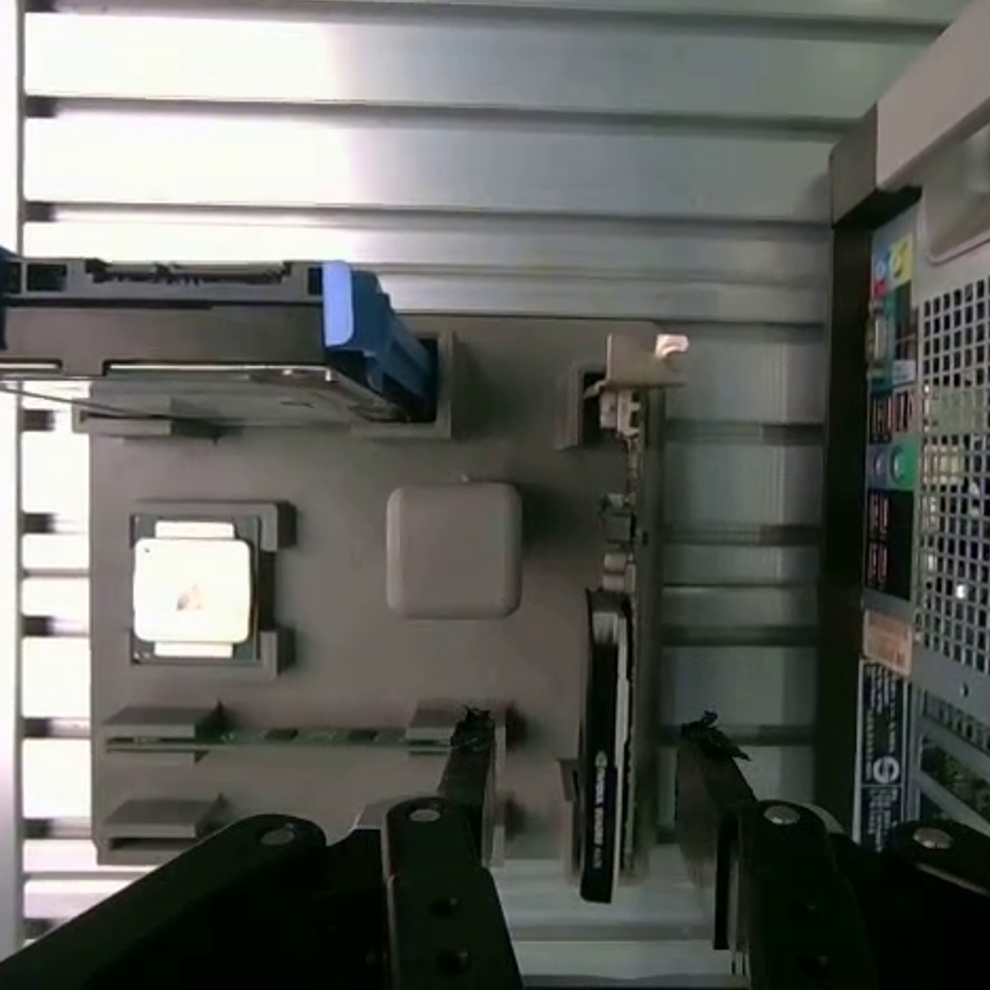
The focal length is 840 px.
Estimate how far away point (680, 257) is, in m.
0.325
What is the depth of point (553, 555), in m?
0.320
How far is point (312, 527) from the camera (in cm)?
31.5
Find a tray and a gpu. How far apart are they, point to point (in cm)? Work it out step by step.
Tray: pixel (364, 675), depth ≈ 31.8 cm
Gpu: pixel (606, 747), depth ≈ 24.7 cm
Gap in the image plane ≈ 8.8 cm
Depth gap = 31.8 - 24.7 = 7.1 cm
Straight-line distance = √(gap in the image plane² + depth gap²) = √(8.8² + 7.1²) = 11.3 cm
